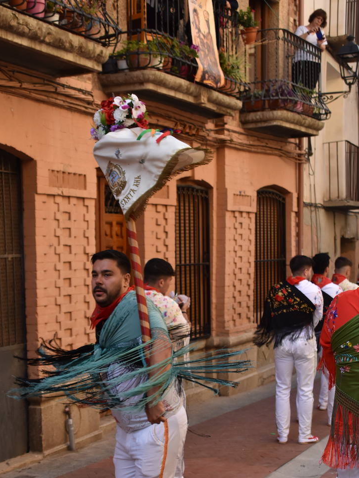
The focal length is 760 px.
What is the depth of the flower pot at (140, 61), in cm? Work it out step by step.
Endpoints: (126, 57), (150, 57)
Actual size ≈ 30.9 cm
Apparent size = 150 − 126 = 24 px
Distance from the camera = focal length × actual size ÷ apparent size = 760 × 30.9 ÷ 24 = 978.5 cm
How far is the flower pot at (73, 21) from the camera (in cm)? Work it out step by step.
Endpoints: (59, 21), (84, 21)
Actual size ≈ 26.1 cm
Apparent size = 84 − 59 = 25 px
Distance from the camera = focal length × actual size ÷ apparent size = 760 × 26.1 ÷ 25 = 793.4 cm
